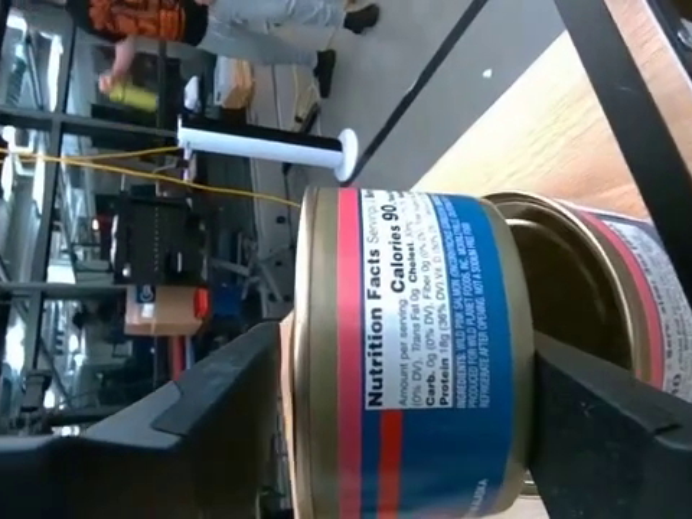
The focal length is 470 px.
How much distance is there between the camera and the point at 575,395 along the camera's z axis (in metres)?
0.07

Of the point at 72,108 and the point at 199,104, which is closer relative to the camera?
the point at 199,104

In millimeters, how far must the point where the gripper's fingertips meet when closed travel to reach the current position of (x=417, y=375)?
27

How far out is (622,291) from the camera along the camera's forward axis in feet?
0.34

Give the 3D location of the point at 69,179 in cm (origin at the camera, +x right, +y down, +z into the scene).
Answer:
(-207.2, -60.2, 349.3)

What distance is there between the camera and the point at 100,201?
138.29 inches

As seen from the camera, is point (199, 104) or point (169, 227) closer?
point (169, 227)

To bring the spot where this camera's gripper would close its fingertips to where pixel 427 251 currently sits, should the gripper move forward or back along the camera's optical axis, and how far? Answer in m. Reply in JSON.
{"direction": "back", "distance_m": 0.020}

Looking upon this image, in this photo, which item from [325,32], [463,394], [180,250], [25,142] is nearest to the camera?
[463,394]

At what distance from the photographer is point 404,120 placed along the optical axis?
2.13m

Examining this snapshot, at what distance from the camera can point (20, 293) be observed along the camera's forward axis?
3121 mm

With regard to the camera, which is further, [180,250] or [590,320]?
[180,250]

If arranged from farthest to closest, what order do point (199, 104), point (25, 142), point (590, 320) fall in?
point (25, 142) > point (199, 104) > point (590, 320)

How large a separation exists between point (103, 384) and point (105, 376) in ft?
0.16

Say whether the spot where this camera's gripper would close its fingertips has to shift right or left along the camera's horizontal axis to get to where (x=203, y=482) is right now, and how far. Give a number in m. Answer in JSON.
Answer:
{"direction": "left", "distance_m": 0.031}

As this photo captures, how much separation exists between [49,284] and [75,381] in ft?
2.25

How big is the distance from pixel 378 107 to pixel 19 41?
313.0cm

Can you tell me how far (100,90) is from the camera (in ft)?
12.50

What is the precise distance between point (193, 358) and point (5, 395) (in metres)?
1.49

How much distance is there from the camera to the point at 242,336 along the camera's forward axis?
94 millimetres

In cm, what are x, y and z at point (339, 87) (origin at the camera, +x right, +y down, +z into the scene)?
(-3.7, -103.7, 280.1)

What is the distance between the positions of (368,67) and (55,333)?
2.70 meters

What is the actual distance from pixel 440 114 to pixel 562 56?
1.81 metres

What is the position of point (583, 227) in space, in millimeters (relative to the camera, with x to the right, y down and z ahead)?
(60, -8, 116)

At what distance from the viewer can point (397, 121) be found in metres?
2.18

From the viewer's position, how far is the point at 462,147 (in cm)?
21.8

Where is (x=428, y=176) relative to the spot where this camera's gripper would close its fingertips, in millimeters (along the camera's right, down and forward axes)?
(32, -62, 133)
